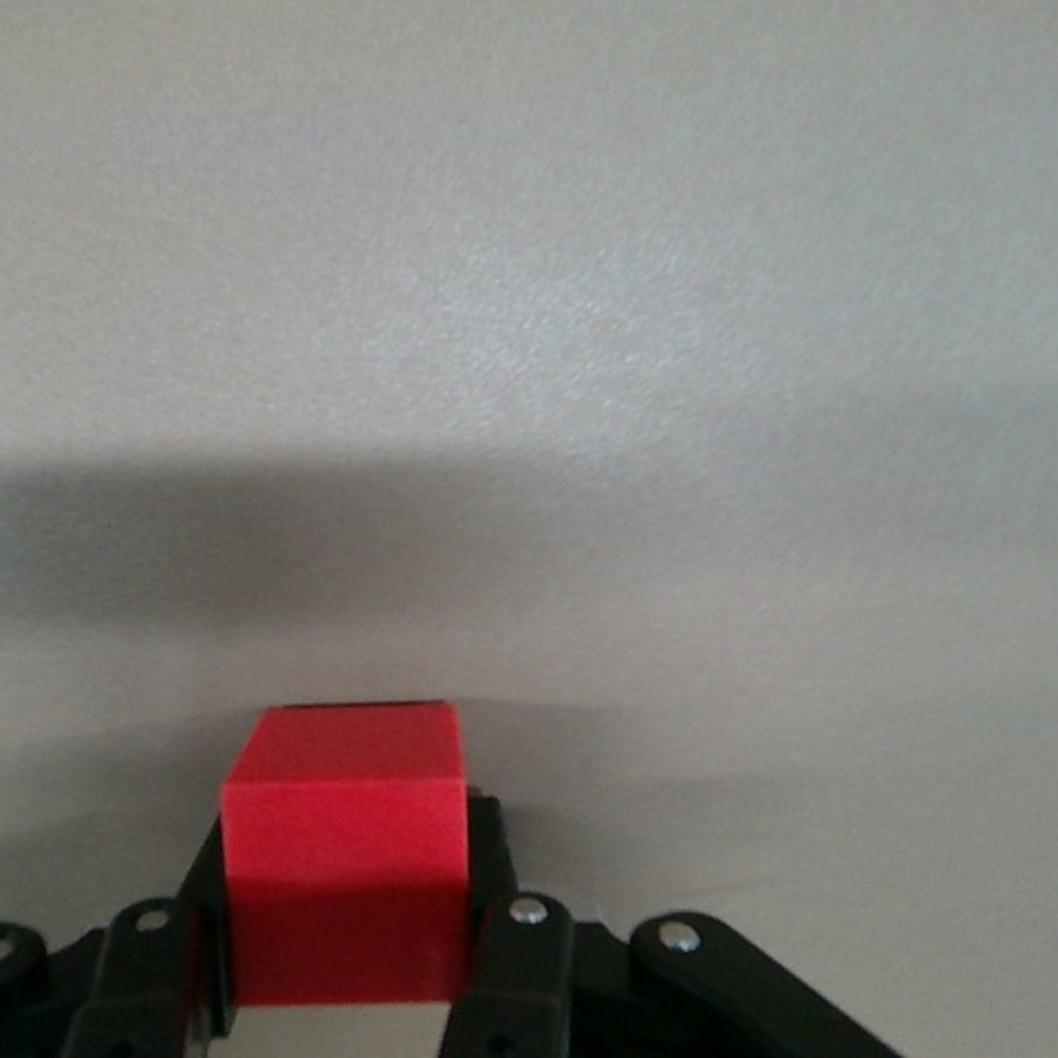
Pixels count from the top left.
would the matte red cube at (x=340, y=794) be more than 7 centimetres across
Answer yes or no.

no

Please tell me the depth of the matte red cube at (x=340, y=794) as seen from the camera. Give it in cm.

around 11.9 centimetres

